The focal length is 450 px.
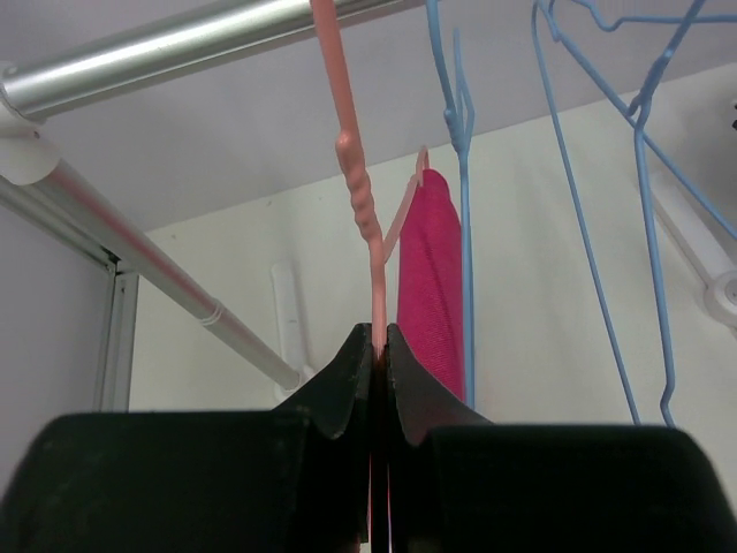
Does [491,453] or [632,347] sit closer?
[491,453]

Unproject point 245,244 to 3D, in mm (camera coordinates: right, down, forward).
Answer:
(-202, -51, 705)

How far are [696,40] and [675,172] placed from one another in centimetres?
20.7

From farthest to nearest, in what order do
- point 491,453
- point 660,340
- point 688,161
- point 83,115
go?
point 688,161 > point 83,115 > point 660,340 > point 491,453

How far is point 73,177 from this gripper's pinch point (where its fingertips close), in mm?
174

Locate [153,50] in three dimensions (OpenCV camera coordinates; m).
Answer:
(-0.080, -0.082, 0.162)

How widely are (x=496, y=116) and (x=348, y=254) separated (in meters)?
0.309

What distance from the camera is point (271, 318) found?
636 mm

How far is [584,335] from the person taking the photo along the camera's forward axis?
0.537 m

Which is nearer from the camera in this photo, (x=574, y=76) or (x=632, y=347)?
(x=632, y=347)

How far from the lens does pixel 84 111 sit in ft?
1.821

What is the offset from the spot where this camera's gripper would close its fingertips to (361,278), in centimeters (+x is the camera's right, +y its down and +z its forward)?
(-2.0, -1.8, 48.7)

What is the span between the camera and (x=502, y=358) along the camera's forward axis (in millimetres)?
544

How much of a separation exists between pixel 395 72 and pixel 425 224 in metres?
0.387

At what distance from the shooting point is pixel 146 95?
55.2 centimetres

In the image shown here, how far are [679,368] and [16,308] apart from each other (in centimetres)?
82.7

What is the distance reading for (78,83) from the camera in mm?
166

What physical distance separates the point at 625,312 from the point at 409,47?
421 mm

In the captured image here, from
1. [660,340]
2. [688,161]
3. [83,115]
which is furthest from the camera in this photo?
[688,161]

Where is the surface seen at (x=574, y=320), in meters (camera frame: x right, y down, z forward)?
(0.244, 0.053, 0.548)

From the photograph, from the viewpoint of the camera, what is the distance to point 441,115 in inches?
26.14

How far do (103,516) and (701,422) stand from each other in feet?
1.931

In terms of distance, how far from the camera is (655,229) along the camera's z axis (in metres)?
0.580

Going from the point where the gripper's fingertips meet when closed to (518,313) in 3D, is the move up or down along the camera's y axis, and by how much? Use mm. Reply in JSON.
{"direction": "down", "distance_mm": 27}

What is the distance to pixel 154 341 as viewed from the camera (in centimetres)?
65.9

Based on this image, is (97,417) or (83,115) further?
(83,115)

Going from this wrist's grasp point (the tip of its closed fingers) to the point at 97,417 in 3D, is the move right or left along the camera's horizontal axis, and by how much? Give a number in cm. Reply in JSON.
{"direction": "left", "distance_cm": 2.2}
